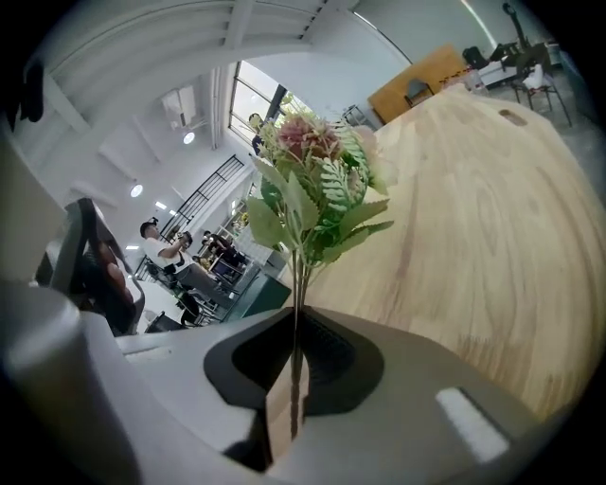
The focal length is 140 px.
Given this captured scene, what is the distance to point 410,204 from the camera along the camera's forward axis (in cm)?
23.3

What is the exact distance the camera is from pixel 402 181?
28.7 cm

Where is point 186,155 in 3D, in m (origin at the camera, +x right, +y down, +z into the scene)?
(-5.578, -4.021, 5.263)

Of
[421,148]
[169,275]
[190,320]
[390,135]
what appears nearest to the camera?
[421,148]

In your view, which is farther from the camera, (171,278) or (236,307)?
(171,278)

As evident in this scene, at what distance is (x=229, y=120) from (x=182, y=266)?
709.2 centimetres

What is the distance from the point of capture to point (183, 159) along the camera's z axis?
17.157ft

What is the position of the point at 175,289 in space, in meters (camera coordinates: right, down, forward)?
(-1.448, 0.588, 1.291)

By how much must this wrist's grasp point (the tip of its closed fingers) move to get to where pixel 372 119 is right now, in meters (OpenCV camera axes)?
(1.552, -2.618, 2.268)

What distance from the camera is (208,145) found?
565.4 centimetres

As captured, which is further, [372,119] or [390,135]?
[372,119]

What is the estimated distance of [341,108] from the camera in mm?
2562

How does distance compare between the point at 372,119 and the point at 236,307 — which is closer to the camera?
the point at 236,307

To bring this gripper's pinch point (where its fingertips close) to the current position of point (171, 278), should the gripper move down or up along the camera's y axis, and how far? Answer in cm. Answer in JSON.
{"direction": "down", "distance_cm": 39.8}

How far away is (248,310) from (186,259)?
5.471 feet

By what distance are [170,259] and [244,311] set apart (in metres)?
1.646

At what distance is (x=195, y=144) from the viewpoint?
5.336 metres

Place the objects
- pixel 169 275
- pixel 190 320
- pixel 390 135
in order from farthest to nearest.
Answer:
pixel 190 320
pixel 169 275
pixel 390 135

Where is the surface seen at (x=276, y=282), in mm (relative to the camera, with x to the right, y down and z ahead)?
(-63, 112, 352)

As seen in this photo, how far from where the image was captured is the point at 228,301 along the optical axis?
165.4 cm

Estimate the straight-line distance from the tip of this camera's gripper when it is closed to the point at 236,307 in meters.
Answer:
0.376

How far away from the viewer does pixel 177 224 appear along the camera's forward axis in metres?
5.685

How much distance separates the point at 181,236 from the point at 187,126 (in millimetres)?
6142

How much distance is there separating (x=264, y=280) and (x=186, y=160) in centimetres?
835.6

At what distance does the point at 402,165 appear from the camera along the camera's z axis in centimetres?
32.5

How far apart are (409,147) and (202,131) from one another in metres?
8.681

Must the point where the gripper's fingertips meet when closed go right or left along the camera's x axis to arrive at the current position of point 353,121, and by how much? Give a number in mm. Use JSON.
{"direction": "right", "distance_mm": 1077}
